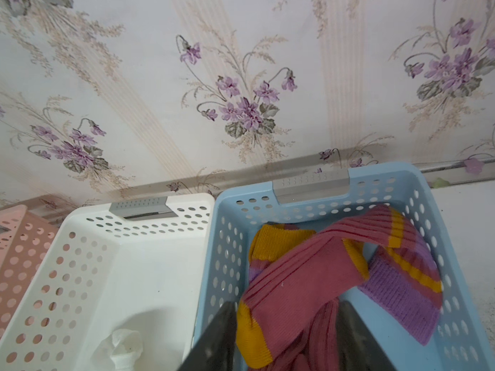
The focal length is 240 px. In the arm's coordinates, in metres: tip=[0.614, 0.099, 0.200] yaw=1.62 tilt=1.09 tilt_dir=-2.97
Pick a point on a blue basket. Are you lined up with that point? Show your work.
Blue basket: pixel (454, 364)
Where the gripper would land if lowered vertically: (321, 340)
Offset right in the image ≈ 0.105 m
Offset up in the image ≈ -0.015 m
Image right, in the arm's axes = (cos(yaw), sin(yaw)) = (cos(1.62), sin(1.62)) = (-0.049, 0.999)
Image up, in the arm's axes = (-sin(yaw), cos(yaw)) = (-0.999, -0.049)
Move = offset right × image right + offset up × image up = 0.105 × (-0.049, 0.999) + (-0.015) × (-0.999, -0.049) = (0.010, 0.106) m
New position = tip + move = (0.614, 0.099) + (0.010, 0.106) = (0.624, 0.205) m
Length of the move = √(0.010² + 0.106²) = 0.106 m
Lined up (within 0.02 m)? 0.106 ≥ 0.02, so no
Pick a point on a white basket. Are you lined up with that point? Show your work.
White basket: pixel (121, 272)
Where the gripper would land if lowered vertically: (321, 340)
Offset right in the image ≈ -0.277 m
Offset up in the image ≈ 0.079 m
Image right, in the arm's axes = (cos(yaw), sin(yaw)) = (cos(1.62), sin(1.62)) = (-0.049, 0.999)
Image up, in the arm's axes = (-sin(yaw), cos(yaw)) = (-0.999, -0.049)
Move = offset right × image right + offset up × image up = -0.277 × (-0.049, 0.999) + 0.079 × (-0.999, -0.049) = (-0.065, -0.281) m
New position = tip + move = (0.614, 0.099) + (-0.065, -0.281) = (0.549, -0.182) m
Length of the move = √((-0.065)² + (-0.281)²) = 0.288 m
Lined up (within 0.02 m)? 0.288 ≥ 0.02, so no
